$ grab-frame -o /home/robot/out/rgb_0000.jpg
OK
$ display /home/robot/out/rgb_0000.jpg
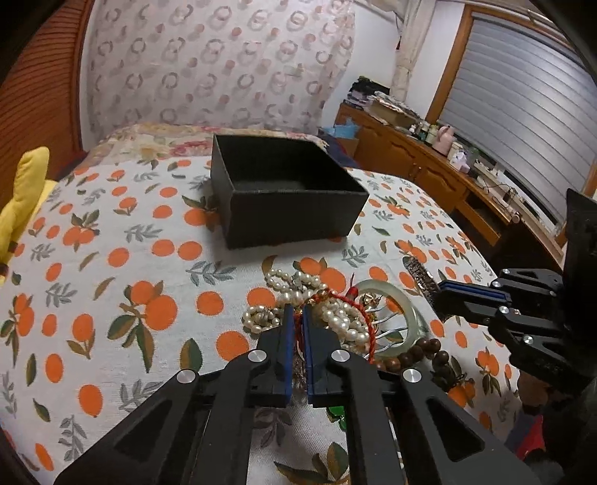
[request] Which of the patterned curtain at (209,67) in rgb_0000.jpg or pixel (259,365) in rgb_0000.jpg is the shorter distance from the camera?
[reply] Looking at the patterned curtain at (209,67) in rgb_0000.jpg and pixel (259,365) in rgb_0000.jpg, what sits nearer the lens is pixel (259,365) in rgb_0000.jpg.
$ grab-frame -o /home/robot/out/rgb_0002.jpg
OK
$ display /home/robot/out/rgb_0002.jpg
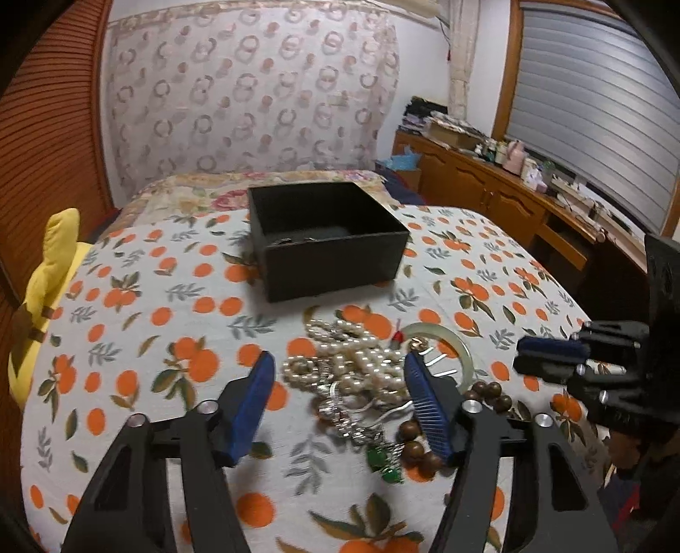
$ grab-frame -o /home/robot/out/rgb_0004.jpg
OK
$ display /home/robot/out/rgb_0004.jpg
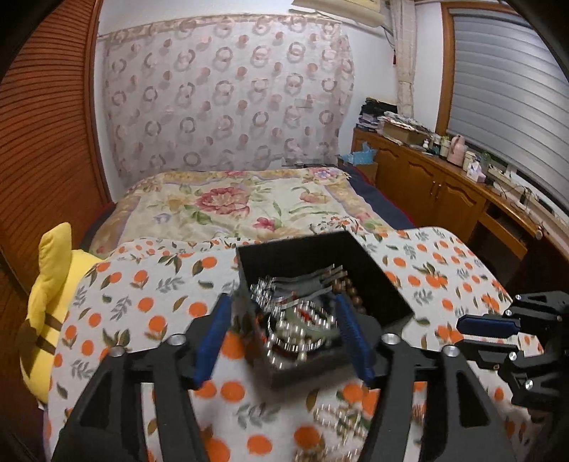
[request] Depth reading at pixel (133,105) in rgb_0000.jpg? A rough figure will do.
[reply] In camera coordinates, pixel (133,105) in rgb_0000.jpg has a depth of 1220 mm.
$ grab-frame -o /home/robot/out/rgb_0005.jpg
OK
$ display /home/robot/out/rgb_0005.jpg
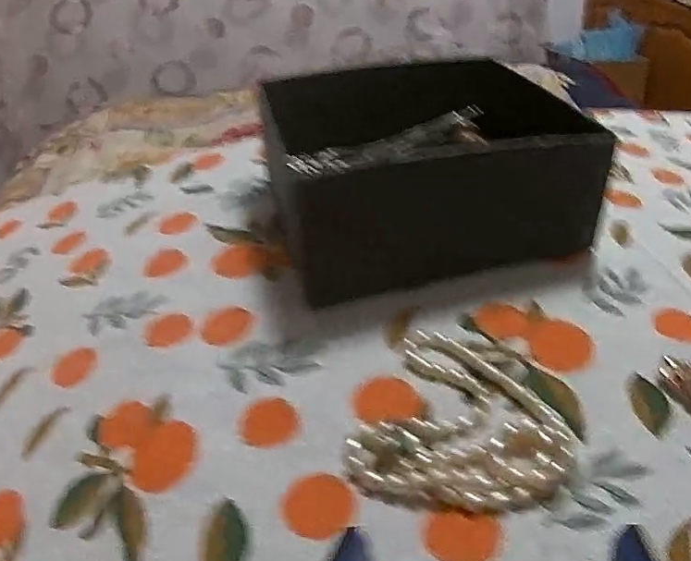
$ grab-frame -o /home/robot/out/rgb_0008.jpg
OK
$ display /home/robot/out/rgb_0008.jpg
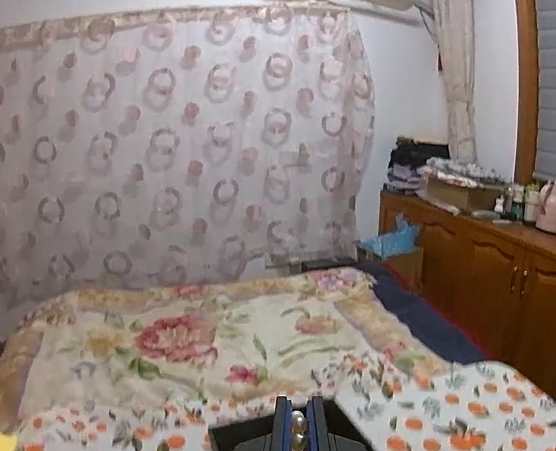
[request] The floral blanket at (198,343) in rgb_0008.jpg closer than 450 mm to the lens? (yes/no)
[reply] no
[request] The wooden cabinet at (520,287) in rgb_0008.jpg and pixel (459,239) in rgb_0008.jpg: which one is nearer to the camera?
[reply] Between the wooden cabinet at (520,287) in rgb_0008.jpg and pixel (459,239) in rgb_0008.jpg, the one closer to the camera is the wooden cabinet at (520,287) in rgb_0008.jpg.
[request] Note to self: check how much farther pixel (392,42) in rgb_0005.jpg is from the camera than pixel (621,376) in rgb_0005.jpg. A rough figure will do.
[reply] Pixel (392,42) in rgb_0005.jpg sits deeper in the scene than pixel (621,376) in rgb_0005.jpg, by 1878 mm.
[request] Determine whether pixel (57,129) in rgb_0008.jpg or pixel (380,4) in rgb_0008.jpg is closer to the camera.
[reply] Of pixel (57,129) in rgb_0008.jpg and pixel (380,4) in rgb_0008.jpg, nearest the camera position is pixel (57,129) in rgb_0008.jpg.
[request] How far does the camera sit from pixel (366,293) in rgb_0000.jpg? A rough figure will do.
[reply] The depth at pixel (366,293) in rgb_0000.jpg is 195 mm.
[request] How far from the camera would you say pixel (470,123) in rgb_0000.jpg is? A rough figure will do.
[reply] The camera sees pixel (470,123) in rgb_0000.jpg at a depth of 1241 mm.
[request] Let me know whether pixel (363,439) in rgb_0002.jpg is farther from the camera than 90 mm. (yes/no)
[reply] yes
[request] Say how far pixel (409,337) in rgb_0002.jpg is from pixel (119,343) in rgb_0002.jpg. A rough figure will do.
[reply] distance from pixel (409,337) in rgb_0002.jpg to pixel (119,343) in rgb_0002.jpg is roughly 247 mm
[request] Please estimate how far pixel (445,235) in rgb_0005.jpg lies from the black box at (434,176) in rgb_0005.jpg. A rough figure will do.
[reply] The estimated distance from the black box at (434,176) in rgb_0005.jpg to pixel (445,235) in rgb_0005.jpg is 27 mm.
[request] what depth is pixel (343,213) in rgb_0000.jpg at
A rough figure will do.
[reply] In camera coordinates, pixel (343,213) in rgb_0000.jpg has a depth of 212 mm.
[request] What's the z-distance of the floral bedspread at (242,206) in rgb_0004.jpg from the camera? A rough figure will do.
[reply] Measured from the camera, the floral bedspread at (242,206) in rgb_0004.jpg is 969 mm away.
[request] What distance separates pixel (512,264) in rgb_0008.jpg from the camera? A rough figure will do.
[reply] From where the picture was taken, pixel (512,264) in rgb_0008.jpg is about 1450 mm away.
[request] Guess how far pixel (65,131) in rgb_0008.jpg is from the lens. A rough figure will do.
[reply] The camera sees pixel (65,131) in rgb_0008.jpg at a depth of 1797 mm.
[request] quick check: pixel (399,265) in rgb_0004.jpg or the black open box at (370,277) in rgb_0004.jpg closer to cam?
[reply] Of pixel (399,265) in rgb_0004.jpg and the black open box at (370,277) in rgb_0004.jpg, the camera is closer to the black open box at (370,277) in rgb_0004.jpg.
